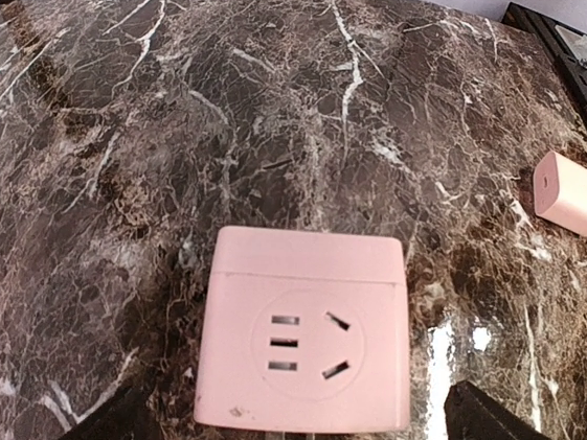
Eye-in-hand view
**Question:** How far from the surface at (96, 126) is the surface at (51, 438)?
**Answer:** Best guess: 0.182 m.

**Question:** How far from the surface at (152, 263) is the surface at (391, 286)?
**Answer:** Best guess: 0.114 m.

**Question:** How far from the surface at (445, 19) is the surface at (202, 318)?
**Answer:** Best guess: 0.338 m.

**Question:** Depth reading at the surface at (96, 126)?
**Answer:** Its depth is about 0.202 m.

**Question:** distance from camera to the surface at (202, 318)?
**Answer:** It's 0.152 m away.

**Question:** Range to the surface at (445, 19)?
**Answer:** Somewhere near 0.294 m.

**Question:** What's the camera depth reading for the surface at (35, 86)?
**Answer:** Its depth is about 0.223 m.

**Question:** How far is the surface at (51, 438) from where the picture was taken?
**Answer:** About 0.117 m.

